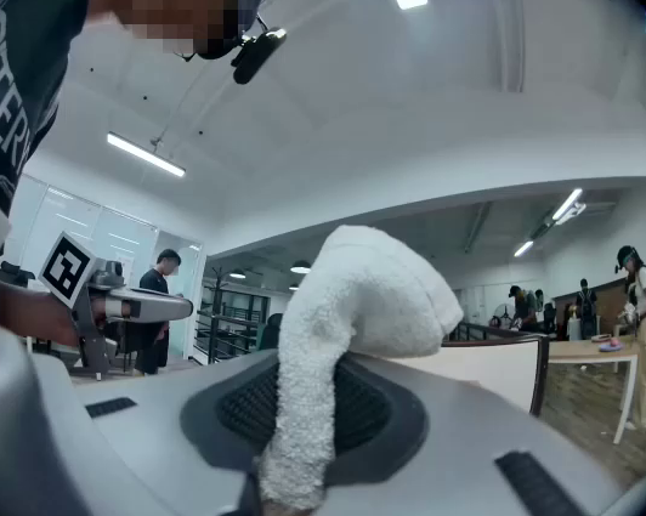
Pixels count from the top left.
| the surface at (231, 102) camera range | 198cm |
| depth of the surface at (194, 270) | 315cm |
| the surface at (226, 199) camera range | 374cm |
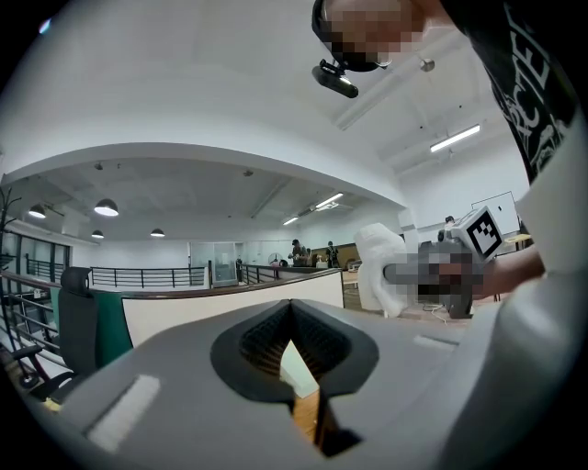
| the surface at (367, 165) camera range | 250cm |
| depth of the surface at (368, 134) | 255cm |
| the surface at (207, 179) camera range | 349cm |
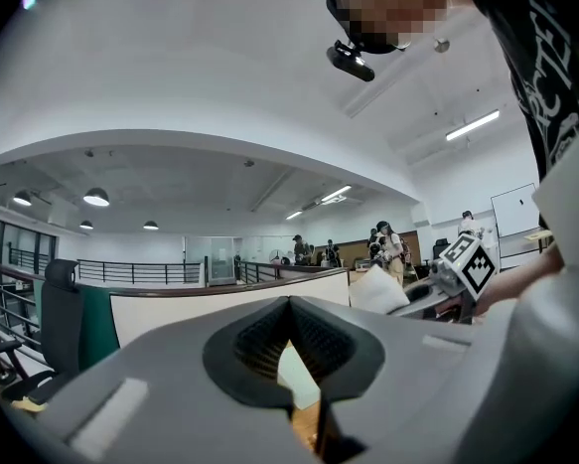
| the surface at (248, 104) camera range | 127cm |
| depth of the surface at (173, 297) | 75cm |
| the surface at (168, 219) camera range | 514cm |
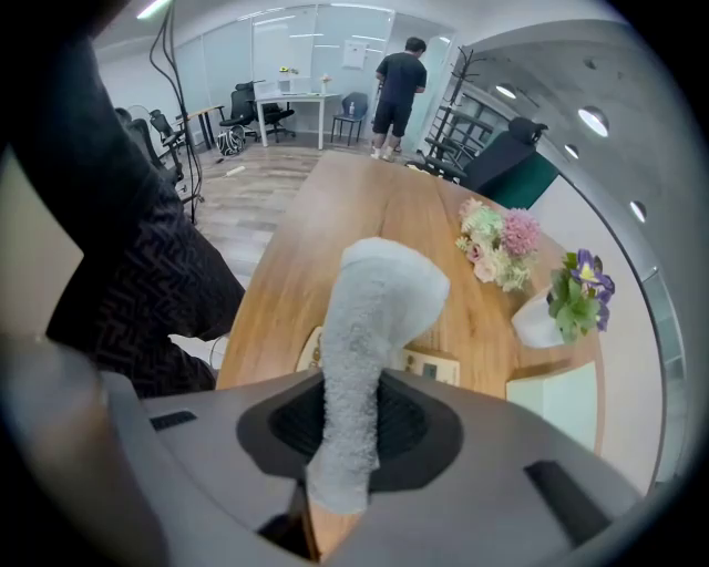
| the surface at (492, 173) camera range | 77cm |
